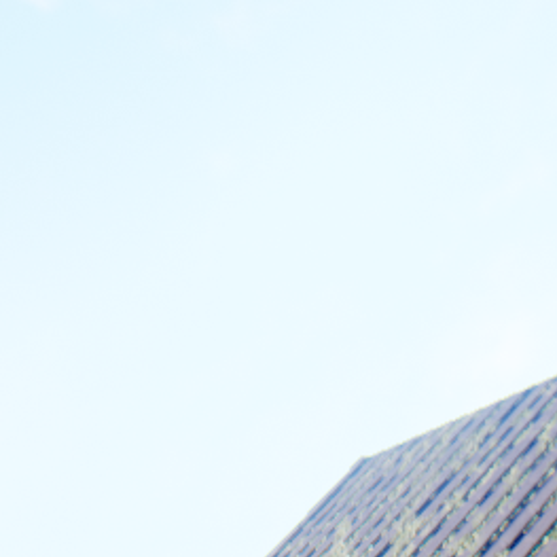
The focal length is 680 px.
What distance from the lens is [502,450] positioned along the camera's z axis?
8.40 metres

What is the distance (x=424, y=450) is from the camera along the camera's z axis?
1020 centimetres

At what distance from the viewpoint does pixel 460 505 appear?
8.23m

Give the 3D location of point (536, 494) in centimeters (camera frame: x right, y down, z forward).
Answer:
(269, 214, 718)

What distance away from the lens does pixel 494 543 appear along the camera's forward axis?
7150 mm

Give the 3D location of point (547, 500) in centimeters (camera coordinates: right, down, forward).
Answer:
(271, 214, 696)

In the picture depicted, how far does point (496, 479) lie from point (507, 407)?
138cm

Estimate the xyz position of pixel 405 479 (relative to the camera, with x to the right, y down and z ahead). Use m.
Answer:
(1.85, 2.72, 9.94)

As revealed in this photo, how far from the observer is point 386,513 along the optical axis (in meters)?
9.61

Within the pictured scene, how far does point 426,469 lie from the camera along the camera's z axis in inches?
381

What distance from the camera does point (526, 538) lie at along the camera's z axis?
6.79 m

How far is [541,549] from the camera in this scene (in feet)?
21.3

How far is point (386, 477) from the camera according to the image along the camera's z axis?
414 inches
